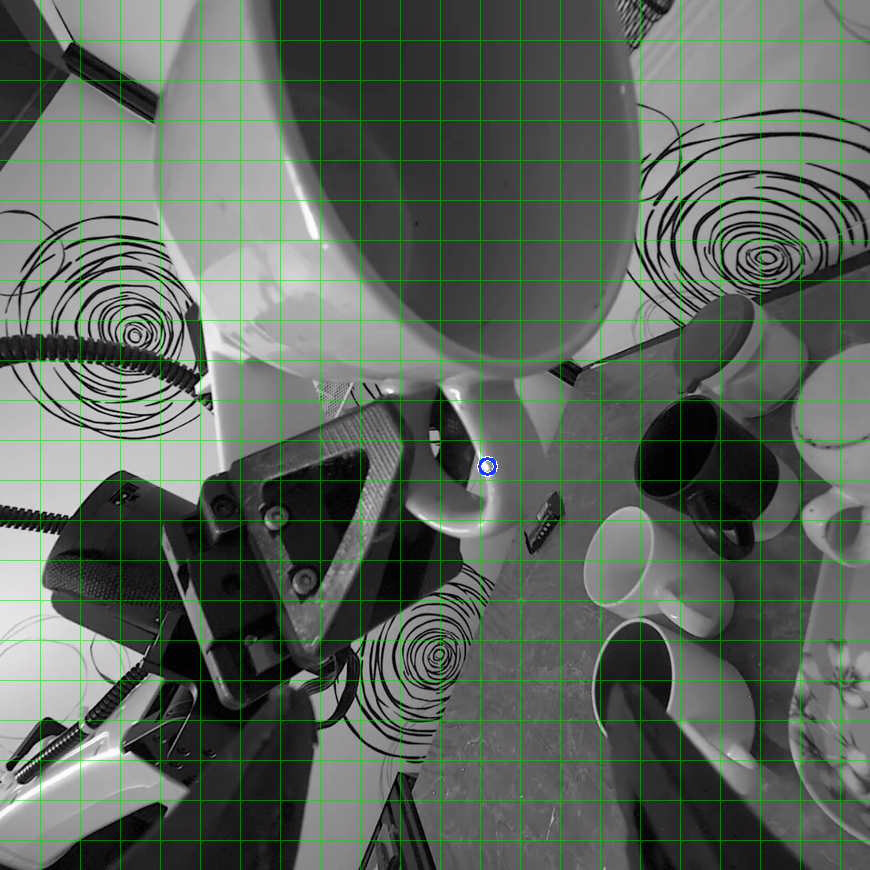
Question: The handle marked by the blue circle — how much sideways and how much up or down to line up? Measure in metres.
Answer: right 0.007 metres, then up 0.035 metres

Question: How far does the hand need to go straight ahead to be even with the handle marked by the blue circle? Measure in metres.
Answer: 0.028 metres

